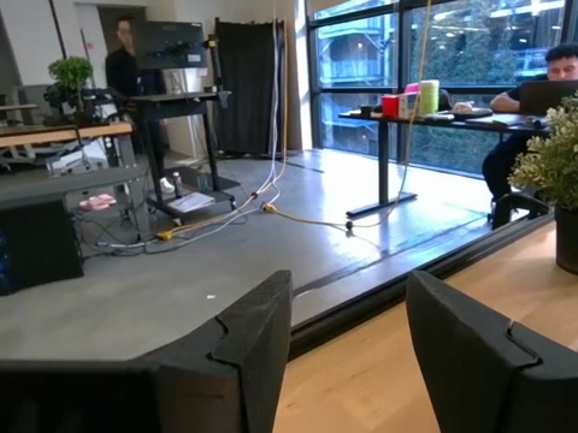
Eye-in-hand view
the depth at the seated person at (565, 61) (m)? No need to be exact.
1.84 m.
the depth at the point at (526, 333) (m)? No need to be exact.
0.07 m.
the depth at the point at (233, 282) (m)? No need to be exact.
2.23 m.
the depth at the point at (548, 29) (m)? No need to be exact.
2.75 m.
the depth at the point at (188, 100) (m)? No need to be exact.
3.21 m.
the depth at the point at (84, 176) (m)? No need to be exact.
2.73 m.
